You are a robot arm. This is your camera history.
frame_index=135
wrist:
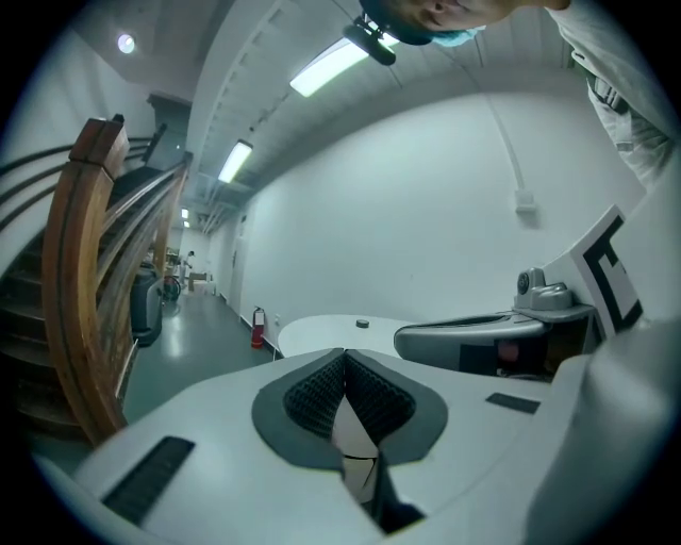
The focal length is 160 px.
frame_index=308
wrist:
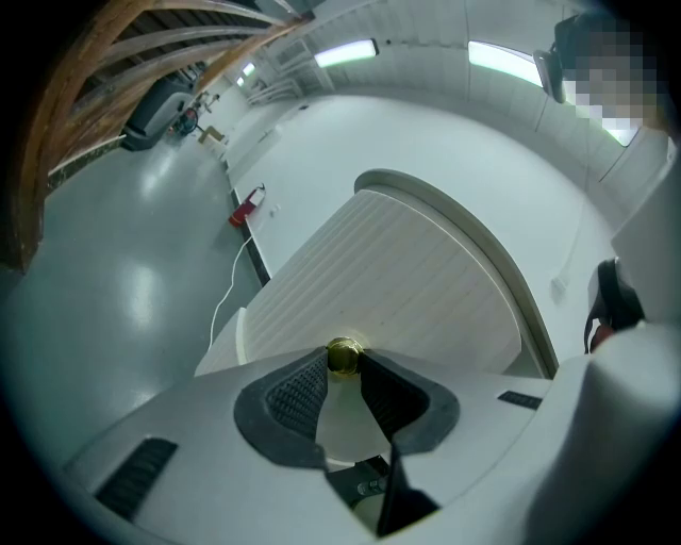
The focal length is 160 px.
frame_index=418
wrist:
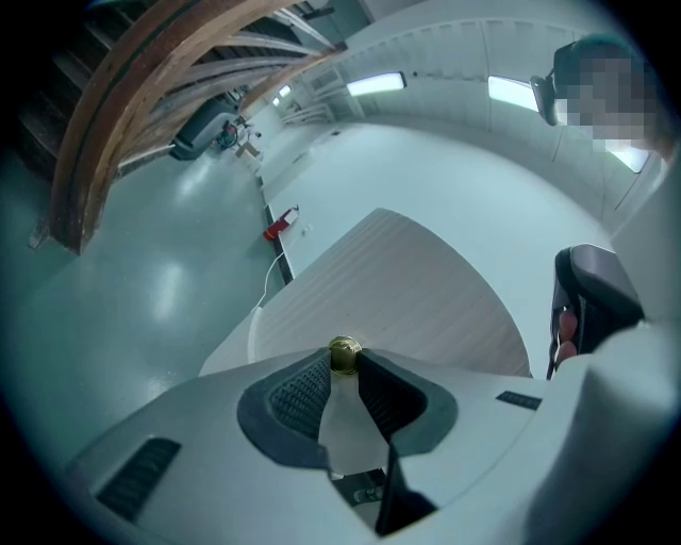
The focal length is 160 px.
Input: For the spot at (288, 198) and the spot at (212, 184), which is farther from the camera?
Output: the spot at (288, 198)
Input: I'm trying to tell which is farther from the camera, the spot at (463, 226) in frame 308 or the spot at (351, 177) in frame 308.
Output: the spot at (351, 177) in frame 308
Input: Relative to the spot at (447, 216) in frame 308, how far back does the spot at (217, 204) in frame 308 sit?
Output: roughly 4.0 feet
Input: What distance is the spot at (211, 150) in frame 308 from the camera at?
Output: roughly 8.9 feet
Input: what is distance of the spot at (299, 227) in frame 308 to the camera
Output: roughly 3.6 feet
